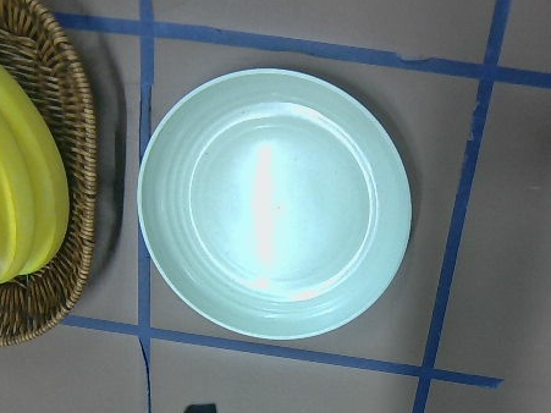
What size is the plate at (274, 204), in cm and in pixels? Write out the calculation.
Physical span ≈ 19.4 cm
Opposite edges: (138, 204), (409, 204)
Span in pixels = 409 − 138 = 271 px
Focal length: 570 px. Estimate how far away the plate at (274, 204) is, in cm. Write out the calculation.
Depth = focal length × physical span / span in pixels = 570 × 19.4 / 271 = 40.8 cm
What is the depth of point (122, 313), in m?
0.47
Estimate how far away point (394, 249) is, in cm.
41.5
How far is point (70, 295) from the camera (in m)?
0.43
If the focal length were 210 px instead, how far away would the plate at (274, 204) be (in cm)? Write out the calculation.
Depth = focal length × physical span / span in pixels = 210 × 19.4 / 271 = 15.0 cm
